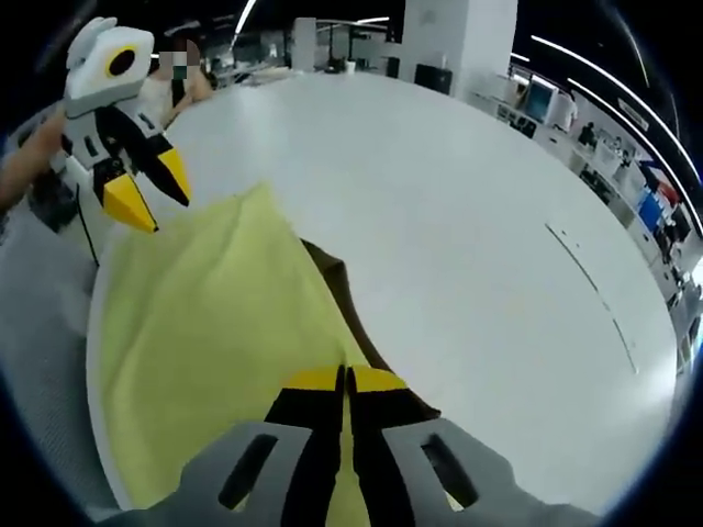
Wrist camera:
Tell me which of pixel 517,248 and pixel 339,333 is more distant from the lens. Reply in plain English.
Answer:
I think pixel 517,248.
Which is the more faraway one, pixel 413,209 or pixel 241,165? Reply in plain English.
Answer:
Pixel 241,165 is deeper.
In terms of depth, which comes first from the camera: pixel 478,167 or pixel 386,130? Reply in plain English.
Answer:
Closer: pixel 478,167
